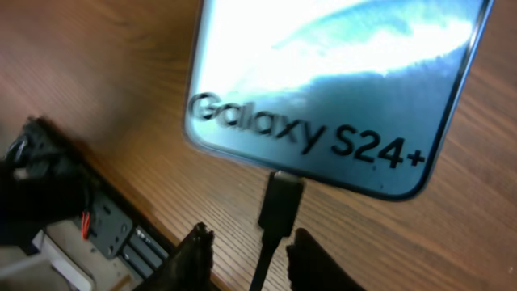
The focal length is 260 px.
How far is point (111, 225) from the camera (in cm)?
35.1
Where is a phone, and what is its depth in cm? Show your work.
Pixel: (327, 78)
Opposite edges: (193, 57), (456, 103)
Apparent size = sqrt((456 - 193)^2 + (103 - 57)^2) = 267 px
True size: about 7.2 cm
Depth = focal length * true size / apparent size = 260 * 7.2 / 267 = 7.0 cm
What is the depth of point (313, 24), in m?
0.070
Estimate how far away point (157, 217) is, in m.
0.352
